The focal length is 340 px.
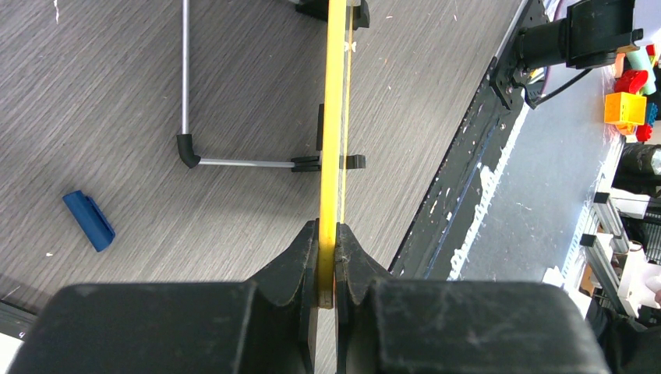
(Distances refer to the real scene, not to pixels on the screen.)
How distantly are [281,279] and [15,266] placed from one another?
221 millimetres

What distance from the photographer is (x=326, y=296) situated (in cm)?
11.3

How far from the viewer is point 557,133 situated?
641mm

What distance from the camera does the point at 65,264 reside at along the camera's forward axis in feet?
0.723

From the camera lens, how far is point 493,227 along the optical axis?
0.527 metres

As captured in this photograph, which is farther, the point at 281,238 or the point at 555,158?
the point at 555,158

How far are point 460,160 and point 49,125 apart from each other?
0.440 metres

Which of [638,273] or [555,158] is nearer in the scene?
[555,158]

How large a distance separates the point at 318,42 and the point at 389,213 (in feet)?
0.659

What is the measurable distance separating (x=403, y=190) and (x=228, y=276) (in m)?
0.223

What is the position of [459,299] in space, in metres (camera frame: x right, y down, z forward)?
(0.013, 0.011, 0.034)

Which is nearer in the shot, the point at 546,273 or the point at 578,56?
the point at 578,56

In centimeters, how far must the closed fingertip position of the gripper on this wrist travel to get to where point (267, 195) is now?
16.2

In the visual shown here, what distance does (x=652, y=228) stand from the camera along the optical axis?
10.218 ft

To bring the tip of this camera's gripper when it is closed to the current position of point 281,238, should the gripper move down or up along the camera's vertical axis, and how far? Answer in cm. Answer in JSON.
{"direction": "down", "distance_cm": 2.7}

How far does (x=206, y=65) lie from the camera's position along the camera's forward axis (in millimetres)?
263

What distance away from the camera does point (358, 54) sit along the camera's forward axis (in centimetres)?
35.0

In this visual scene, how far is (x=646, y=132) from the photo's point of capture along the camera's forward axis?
0.830 metres

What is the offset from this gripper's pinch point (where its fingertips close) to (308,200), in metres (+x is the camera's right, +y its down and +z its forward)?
(-0.019, -0.007, 0.178)

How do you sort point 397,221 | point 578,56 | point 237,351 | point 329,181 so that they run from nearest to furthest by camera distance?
point 237,351, point 329,181, point 397,221, point 578,56

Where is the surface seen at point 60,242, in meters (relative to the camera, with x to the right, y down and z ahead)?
(-0.177, 0.035, 0.218)

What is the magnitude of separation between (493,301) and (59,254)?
26.9cm

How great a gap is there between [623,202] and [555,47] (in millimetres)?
3624

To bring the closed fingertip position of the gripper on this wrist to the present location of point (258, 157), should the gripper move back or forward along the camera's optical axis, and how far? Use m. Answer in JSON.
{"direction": "forward", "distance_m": 0.144}

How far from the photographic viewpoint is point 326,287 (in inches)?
4.40

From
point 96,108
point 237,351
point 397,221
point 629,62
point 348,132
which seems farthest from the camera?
point 629,62

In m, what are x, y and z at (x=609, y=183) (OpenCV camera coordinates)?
(0.700, -0.014, 0.836)
